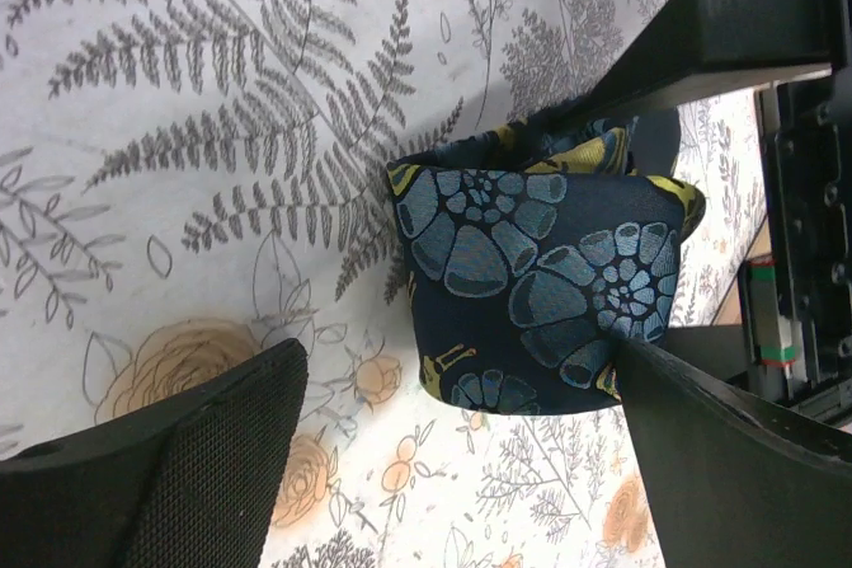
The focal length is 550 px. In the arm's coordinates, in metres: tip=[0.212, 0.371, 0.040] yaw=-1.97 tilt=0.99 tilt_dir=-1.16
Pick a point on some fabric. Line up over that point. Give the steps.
Fabric: pixel (544, 233)
Going straight down, the gripper lands at: (459, 351)
Gap right in the image ~ 0.014 m
Gap up in the image ~ 0.033 m
Image right, in the arm's axes = (cos(yaw), sin(yaw)) = (cos(-1.97), sin(-1.97)) = (-0.389, -0.921)
Image up, in the arm's axes = (-sin(yaw), cos(yaw)) = (0.921, -0.389)
Move = gap right * image right + gap up * image up = 0.014 * (-0.389, -0.921) + 0.033 * (0.921, -0.389) = (0.025, -0.026) m
Target = tip + move = (0.212, 0.371) + (0.025, -0.026) = (0.237, 0.345) m
Distance to move = sqrt(0.025**2 + (-0.026)**2) = 0.036 m
Lined up to begin with (within 0.02 m)? 0.036 >= 0.02, so no
